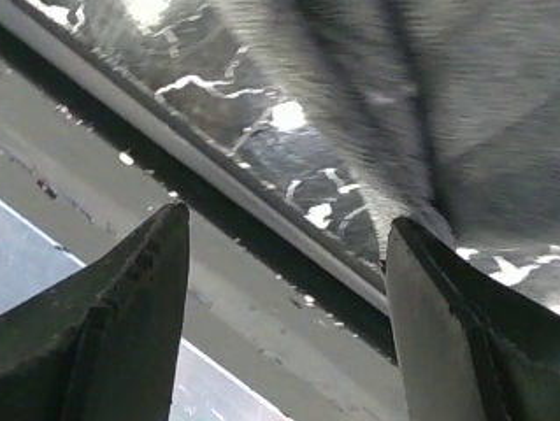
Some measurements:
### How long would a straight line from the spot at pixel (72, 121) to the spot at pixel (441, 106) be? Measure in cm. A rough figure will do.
16

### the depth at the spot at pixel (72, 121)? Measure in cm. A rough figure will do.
25

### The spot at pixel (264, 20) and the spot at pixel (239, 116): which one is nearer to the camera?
spot at pixel (264, 20)

